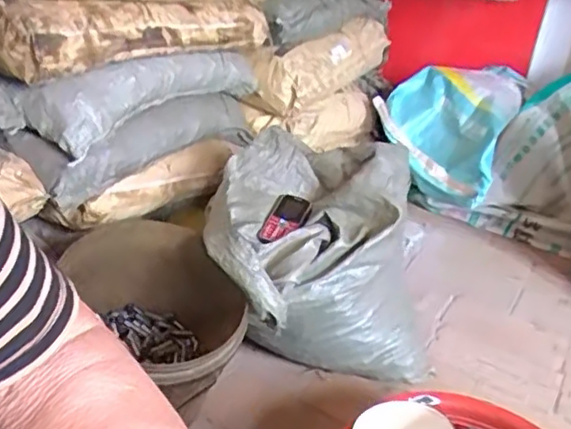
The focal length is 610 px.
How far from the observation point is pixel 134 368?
1.096ft

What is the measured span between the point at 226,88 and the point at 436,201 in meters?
0.626

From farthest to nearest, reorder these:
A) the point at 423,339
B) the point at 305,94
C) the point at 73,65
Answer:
1. the point at 305,94
2. the point at 423,339
3. the point at 73,65

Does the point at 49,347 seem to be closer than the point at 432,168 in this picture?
Yes

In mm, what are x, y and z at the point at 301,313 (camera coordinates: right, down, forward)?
(25, 152, 934)

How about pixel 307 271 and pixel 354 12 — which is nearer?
pixel 307 271

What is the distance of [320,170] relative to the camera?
103.1 centimetres

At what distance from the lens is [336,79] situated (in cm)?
135.5

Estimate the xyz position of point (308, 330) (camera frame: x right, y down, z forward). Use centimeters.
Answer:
(3.7, 18.2, 95.1)

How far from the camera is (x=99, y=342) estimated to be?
0.336 meters

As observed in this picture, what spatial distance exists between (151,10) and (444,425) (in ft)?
2.419

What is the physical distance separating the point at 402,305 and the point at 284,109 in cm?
49.1

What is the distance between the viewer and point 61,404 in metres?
0.301

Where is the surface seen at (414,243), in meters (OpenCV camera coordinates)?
(0.321, 0.072, 1.506)

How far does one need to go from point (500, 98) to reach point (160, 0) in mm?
797

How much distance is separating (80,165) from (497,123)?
0.872 m

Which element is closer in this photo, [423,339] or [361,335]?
[361,335]

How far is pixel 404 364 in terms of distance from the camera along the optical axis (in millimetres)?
1054

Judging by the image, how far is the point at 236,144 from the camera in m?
1.261

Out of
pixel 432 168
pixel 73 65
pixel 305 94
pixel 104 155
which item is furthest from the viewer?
pixel 432 168

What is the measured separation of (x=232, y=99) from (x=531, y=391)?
0.785 meters

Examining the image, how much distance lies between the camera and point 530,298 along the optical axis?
1396 millimetres

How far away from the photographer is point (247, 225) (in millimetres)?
948
